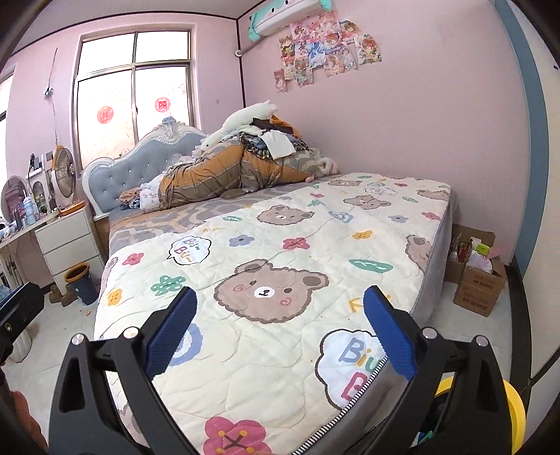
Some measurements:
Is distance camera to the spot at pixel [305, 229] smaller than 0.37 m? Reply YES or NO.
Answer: NO.
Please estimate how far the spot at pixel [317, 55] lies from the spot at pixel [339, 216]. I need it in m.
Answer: Approximately 1.70 m.
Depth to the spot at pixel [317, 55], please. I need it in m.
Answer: Approximately 1.50 m.
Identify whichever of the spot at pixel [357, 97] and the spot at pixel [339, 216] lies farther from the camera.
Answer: The spot at pixel [357, 97].
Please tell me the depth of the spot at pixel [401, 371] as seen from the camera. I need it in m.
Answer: Approximately 0.06 m.
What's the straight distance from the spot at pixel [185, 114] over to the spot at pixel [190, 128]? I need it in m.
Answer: Approximately 0.32 m.
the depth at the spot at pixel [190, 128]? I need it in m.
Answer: Approximately 2.02 m.
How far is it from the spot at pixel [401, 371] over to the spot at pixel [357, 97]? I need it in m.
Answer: Approximately 1.88 m.
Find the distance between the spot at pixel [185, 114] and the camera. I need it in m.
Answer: Approximately 2.13 m.
